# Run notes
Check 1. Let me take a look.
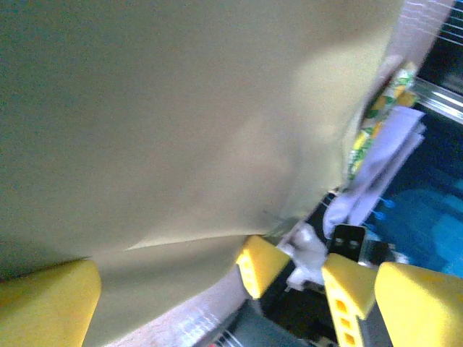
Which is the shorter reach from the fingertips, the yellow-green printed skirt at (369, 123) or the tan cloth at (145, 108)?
Comparing the yellow-green printed skirt at (369, 123) with the tan cloth at (145, 108), the fingertips are nearer to the tan cloth.
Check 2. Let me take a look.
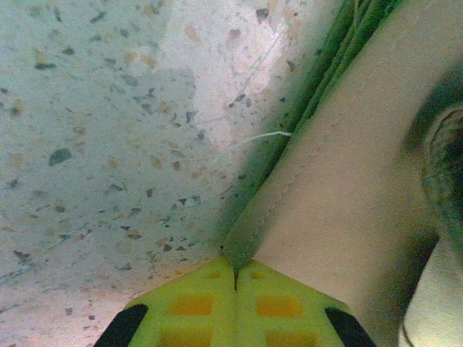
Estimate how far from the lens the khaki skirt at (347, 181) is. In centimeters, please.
The khaki skirt at (347, 181) sits 9.0 cm from the camera.
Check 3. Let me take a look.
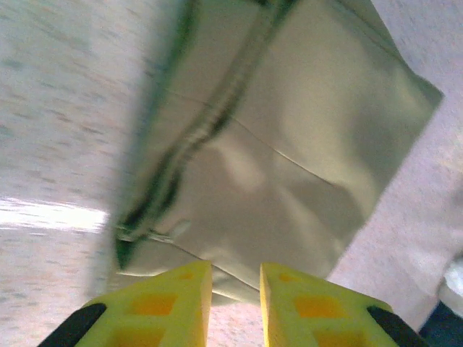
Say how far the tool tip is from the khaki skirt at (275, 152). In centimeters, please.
The gap from the gripper tips to the khaki skirt at (275, 152) is around 9.2 cm.
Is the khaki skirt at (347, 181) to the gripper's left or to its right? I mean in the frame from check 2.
To grasp the khaki skirt at (347, 181), the jaws have to slide right.
